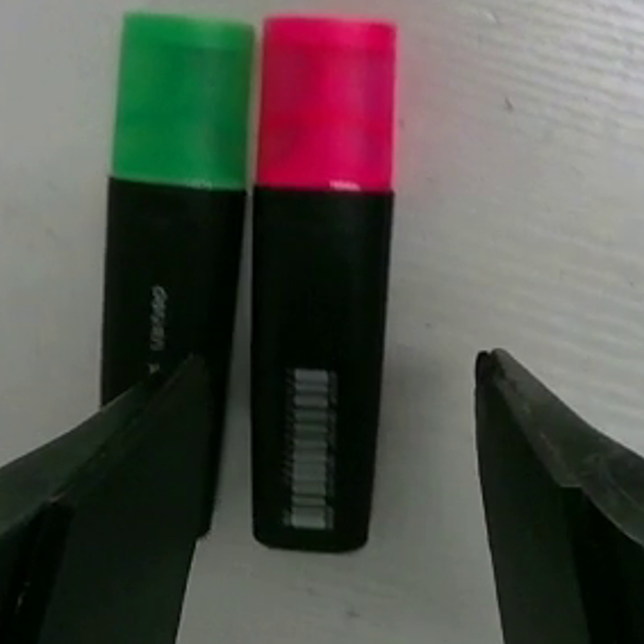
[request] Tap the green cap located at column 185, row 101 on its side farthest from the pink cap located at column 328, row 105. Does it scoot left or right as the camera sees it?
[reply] right
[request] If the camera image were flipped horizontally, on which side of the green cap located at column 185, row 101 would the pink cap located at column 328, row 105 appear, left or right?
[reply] left
